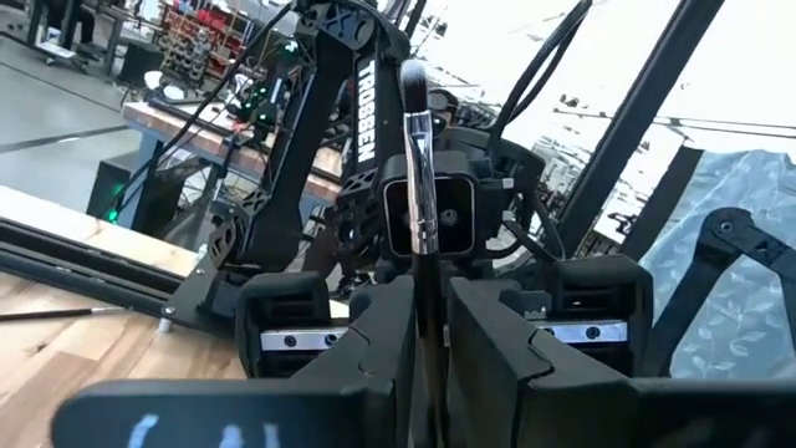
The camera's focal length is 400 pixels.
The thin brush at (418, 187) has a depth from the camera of 0.09 meters.
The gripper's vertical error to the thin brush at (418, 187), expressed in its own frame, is 0.03 meters up.
